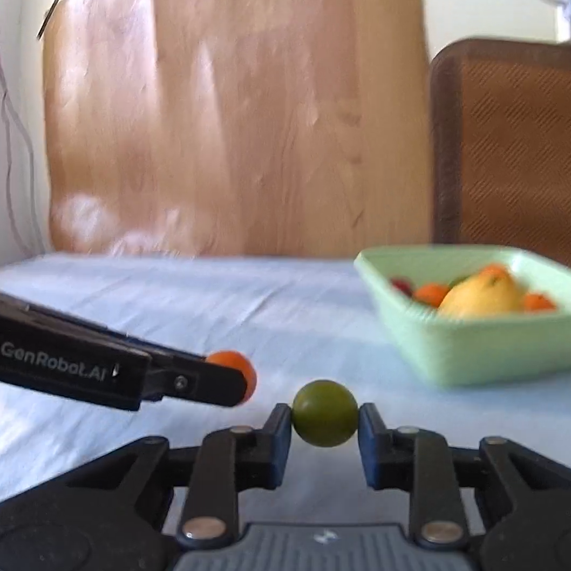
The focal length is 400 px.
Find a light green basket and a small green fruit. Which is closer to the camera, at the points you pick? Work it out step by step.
Light green basket: at (483, 355), depth ≈ 22.0 cm
Small green fruit: at (325, 413), depth ≈ 13.3 cm
Depths: 13.3 < 22.0
Answer: small green fruit
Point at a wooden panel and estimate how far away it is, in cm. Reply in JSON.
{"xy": [235, 123], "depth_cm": 53.3}
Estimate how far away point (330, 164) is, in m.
0.52
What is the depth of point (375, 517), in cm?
15.6
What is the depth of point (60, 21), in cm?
53.1
